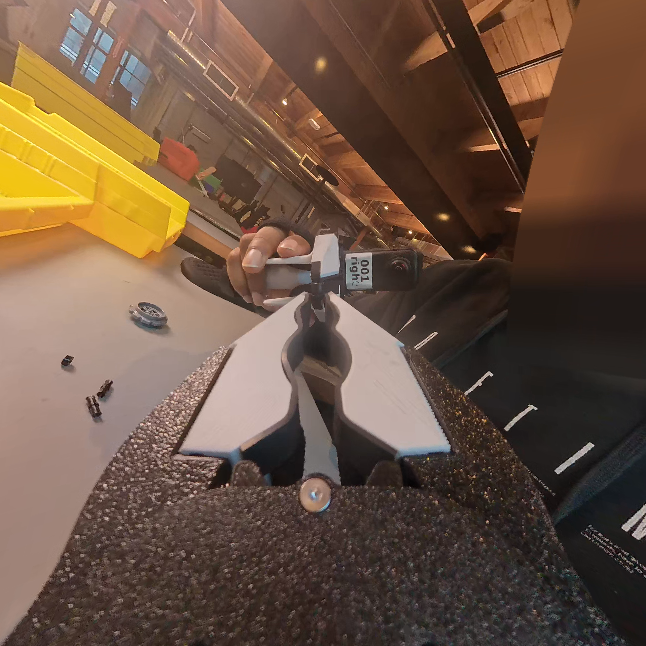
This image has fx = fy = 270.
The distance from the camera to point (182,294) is 43 cm.
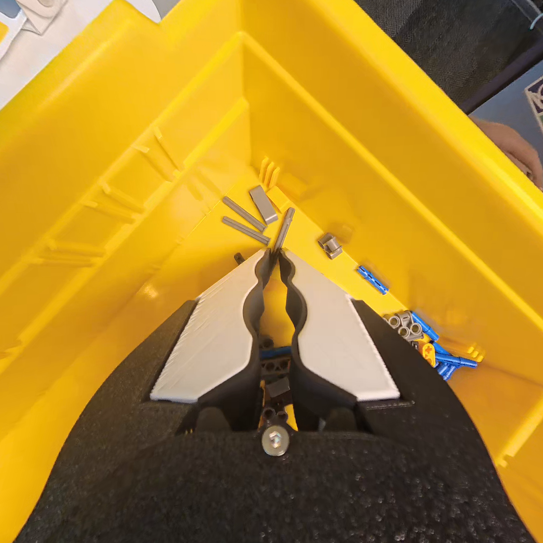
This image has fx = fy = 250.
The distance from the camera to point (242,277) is 11 cm.
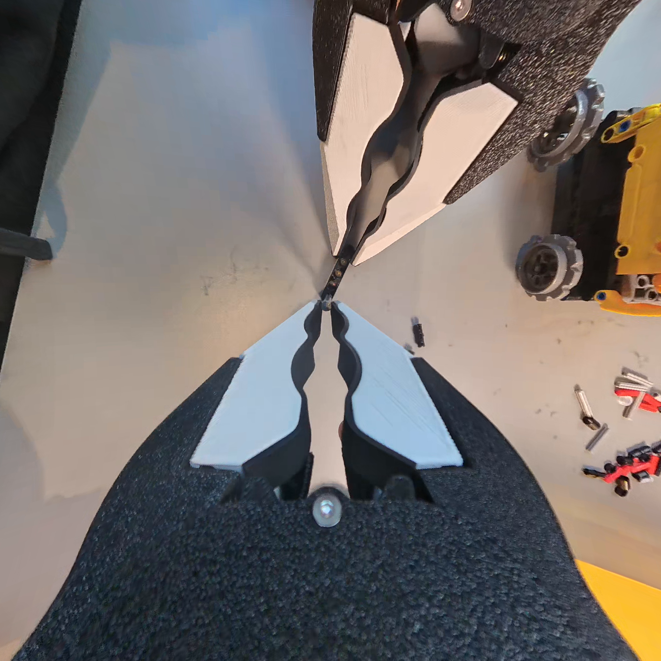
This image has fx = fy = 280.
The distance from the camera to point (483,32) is 9 cm.
